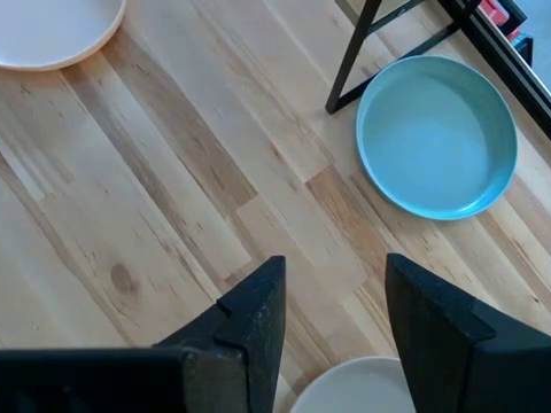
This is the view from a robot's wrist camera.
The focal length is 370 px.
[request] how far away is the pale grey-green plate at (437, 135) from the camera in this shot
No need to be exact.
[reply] about 41 cm
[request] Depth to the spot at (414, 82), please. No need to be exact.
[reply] about 42 cm
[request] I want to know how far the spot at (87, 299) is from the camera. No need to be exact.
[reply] about 36 cm
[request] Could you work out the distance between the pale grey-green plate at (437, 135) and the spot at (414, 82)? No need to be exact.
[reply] about 7 cm
